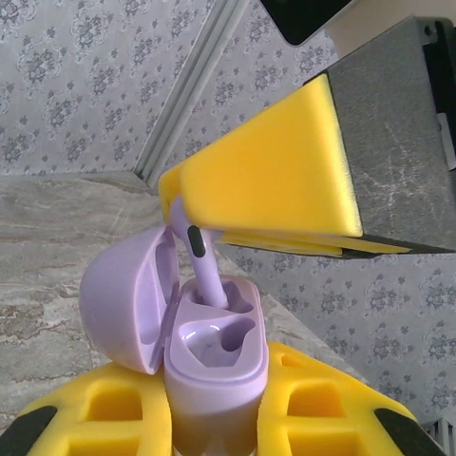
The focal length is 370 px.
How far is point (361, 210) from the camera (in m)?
0.078
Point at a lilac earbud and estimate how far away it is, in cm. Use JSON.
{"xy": [198, 239], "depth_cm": 8.8}
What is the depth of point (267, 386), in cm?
6.7
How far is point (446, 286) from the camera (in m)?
0.590
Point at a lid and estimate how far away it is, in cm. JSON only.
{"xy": [128, 296], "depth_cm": 6.4}
